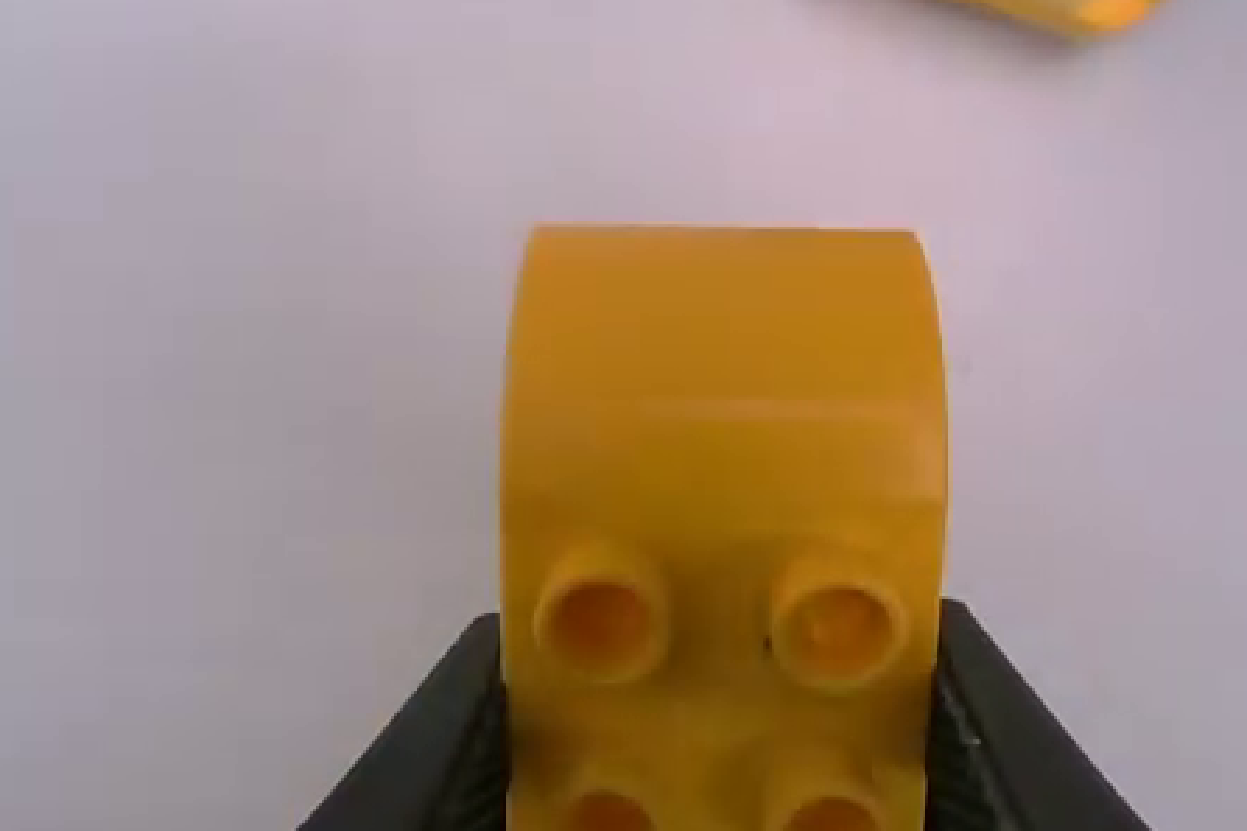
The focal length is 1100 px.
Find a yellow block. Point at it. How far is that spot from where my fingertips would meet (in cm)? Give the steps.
Where the fingertips would meet: at (714, 672), depth ≈ 9.5 cm
Yellow block: at (725, 482), depth ≈ 7.5 cm
Forward = object depth − fingertip depth = 7.5 − 9.5 = -2.0 cm
Right of the fingertips ≈ 0.1 cm
Down from the fingertips ≈ -2.0 cm
Distance = √(forward² + right² + down²) = √((-2.0)² + 0.1² + (-2.0)²) = 2.8 cm
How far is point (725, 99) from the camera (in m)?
0.164
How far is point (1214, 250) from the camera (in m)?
0.164
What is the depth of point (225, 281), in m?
0.164
